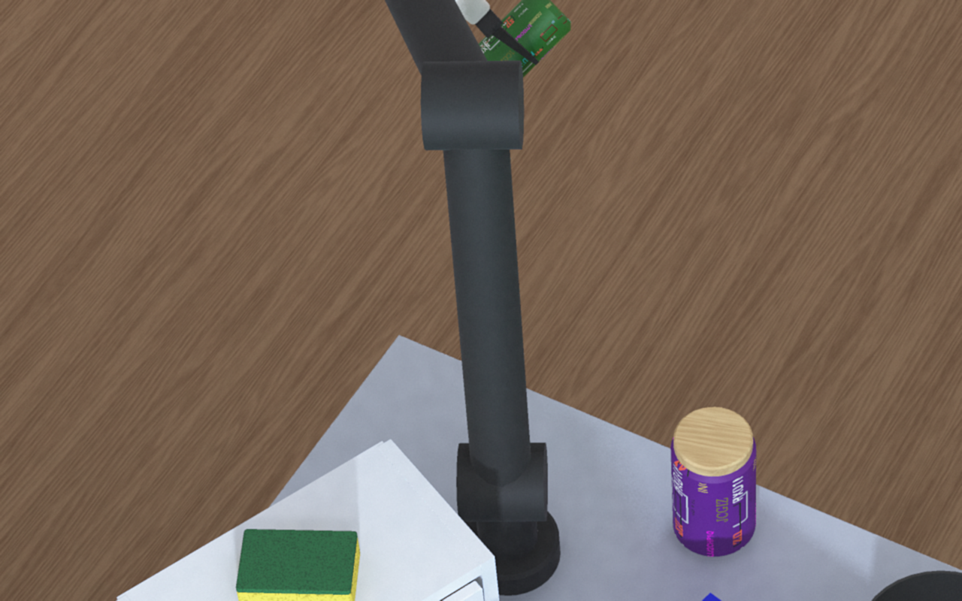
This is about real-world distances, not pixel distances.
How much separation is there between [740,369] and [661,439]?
0.166m

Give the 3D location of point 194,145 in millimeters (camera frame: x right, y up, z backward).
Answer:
(-439, 238, -4760)

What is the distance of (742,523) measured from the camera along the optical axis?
315.5 centimetres

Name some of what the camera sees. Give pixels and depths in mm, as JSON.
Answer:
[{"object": "sponge", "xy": [298, 566], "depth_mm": 2904}]

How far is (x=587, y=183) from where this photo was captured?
15.278 feet

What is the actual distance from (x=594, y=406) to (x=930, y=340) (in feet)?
1.605

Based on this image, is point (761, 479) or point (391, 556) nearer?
point (391, 556)

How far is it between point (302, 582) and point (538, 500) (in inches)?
11.50

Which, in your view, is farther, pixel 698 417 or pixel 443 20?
pixel 698 417

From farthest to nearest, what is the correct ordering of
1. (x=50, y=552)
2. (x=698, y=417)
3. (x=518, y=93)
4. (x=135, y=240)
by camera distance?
(x=135, y=240), (x=50, y=552), (x=698, y=417), (x=518, y=93)

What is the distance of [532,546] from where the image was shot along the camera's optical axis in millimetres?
3164

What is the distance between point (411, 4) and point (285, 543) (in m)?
0.520

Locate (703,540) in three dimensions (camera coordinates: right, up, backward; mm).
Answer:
(227, -244, -3163)

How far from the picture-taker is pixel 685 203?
4619 mm

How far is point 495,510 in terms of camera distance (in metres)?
3.080

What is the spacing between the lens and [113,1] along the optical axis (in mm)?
4974

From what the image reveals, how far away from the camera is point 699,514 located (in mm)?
3132

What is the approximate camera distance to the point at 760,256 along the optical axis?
14.904ft
